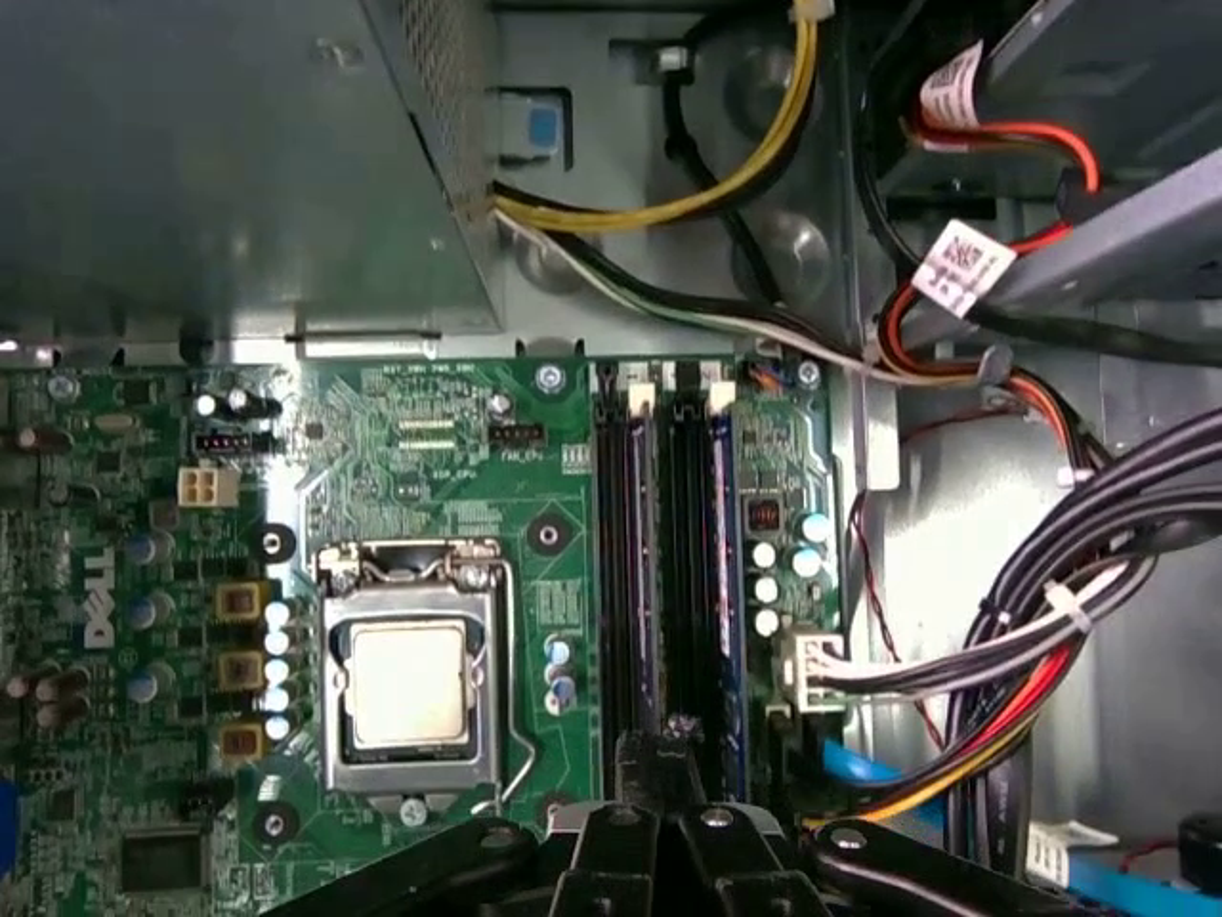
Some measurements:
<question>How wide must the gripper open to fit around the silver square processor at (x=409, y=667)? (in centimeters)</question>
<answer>about 3.2 cm</answer>
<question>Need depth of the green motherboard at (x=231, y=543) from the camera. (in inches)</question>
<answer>about 8.1 in</answer>
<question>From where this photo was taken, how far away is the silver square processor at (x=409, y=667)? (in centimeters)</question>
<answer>about 20.0 cm</answer>
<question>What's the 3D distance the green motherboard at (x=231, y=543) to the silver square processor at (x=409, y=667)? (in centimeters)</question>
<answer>about 6.0 cm</answer>
